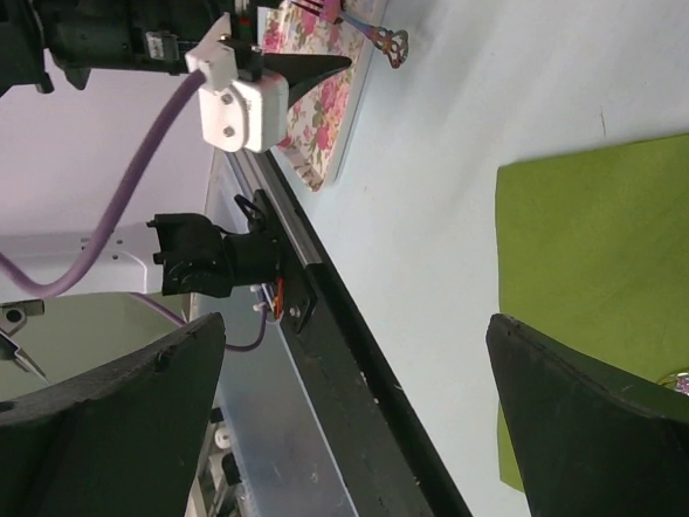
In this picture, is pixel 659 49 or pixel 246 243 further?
pixel 246 243

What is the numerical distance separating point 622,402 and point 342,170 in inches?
15.25

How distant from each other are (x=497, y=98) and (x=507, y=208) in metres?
0.068

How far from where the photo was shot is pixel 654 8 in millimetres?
201

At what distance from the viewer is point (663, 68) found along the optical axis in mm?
199

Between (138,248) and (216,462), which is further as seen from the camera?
(216,462)

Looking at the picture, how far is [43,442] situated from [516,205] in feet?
0.846

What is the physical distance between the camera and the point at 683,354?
19.7 cm

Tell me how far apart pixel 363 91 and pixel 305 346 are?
0.942 ft

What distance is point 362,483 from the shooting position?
0.445 meters

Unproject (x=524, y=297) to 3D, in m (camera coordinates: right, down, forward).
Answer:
(0.108, 0.024, 0.270)

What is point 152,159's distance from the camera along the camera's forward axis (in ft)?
2.528

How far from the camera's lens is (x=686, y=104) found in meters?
0.192

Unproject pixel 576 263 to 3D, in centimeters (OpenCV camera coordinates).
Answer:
(12.4, 0.3, 24.0)

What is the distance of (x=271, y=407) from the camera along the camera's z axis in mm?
654

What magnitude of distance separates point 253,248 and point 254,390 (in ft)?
0.906

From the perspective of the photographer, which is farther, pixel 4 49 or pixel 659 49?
pixel 4 49

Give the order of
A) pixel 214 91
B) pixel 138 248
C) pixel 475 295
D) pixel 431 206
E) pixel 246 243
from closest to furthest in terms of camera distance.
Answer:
1. pixel 214 91
2. pixel 475 295
3. pixel 431 206
4. pixel 138 248
5. pixel 246 243

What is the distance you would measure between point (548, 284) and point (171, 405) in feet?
0.709

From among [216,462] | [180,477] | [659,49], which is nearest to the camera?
[180,477]

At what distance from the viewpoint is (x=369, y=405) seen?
16.83 inches

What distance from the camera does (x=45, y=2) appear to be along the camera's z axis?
0.274 meters

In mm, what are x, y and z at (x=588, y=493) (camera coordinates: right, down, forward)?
(46, 44, 82)
